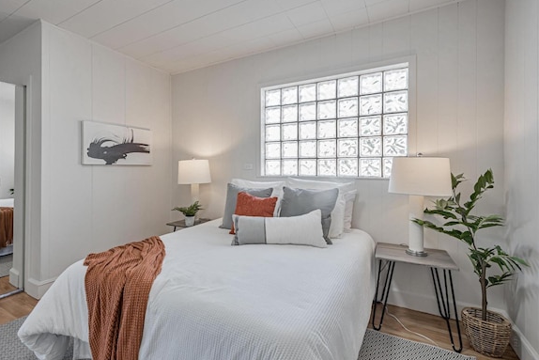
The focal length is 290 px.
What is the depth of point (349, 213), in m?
2.697
